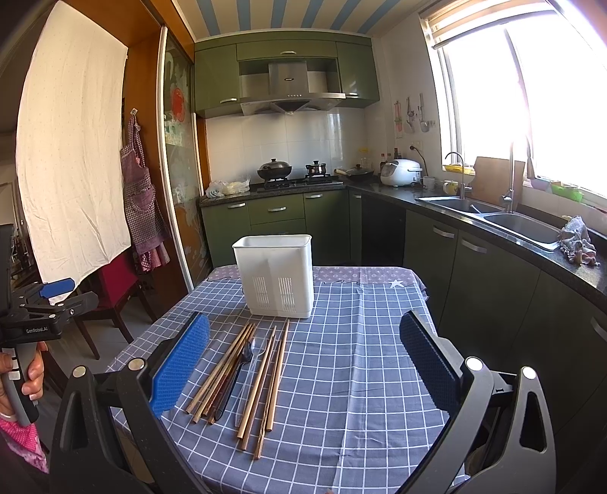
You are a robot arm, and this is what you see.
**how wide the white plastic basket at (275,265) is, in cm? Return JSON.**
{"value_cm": 14.1}

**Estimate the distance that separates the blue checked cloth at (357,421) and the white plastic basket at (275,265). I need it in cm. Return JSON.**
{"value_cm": 29.2}

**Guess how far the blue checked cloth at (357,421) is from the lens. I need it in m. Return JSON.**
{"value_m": 0.236}

